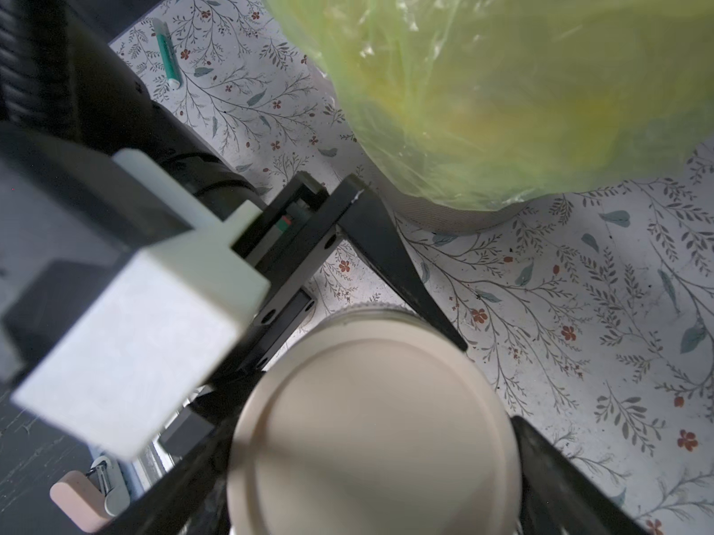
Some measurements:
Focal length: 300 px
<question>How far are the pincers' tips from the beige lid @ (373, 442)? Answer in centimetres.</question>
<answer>About 1 centimetre.</answer>
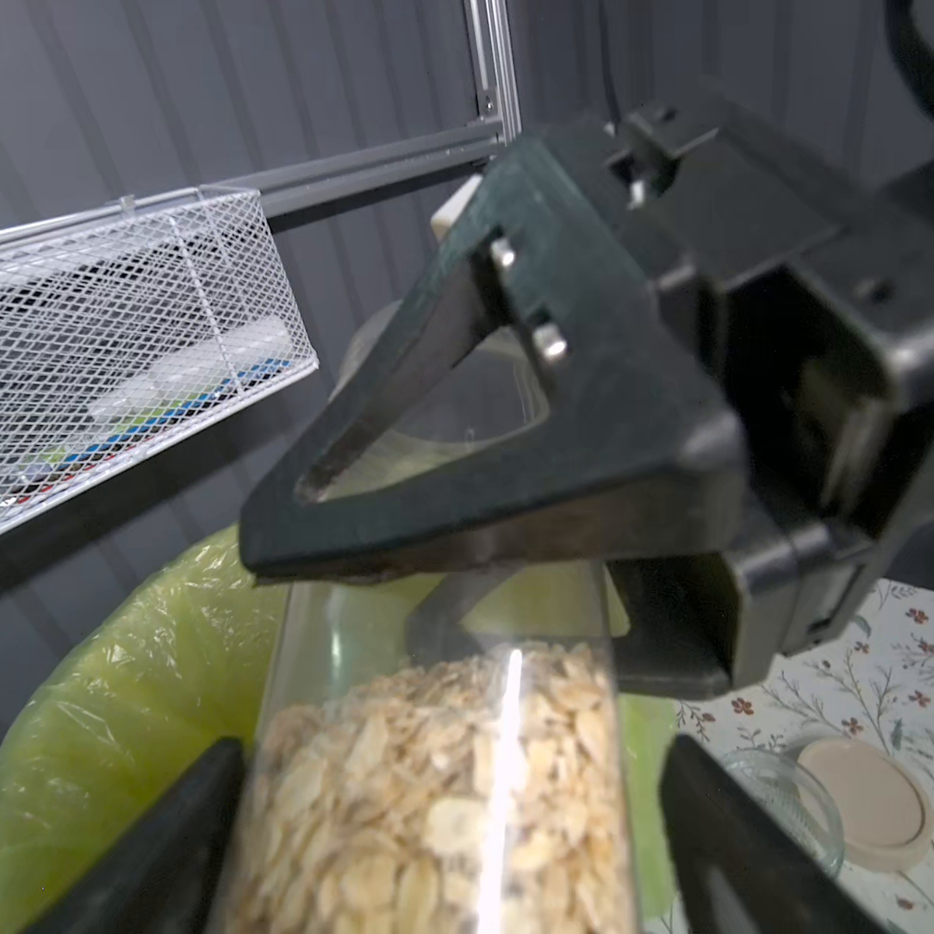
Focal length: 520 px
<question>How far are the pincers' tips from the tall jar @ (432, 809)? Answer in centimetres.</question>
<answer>About 3 centimetres.</answer>
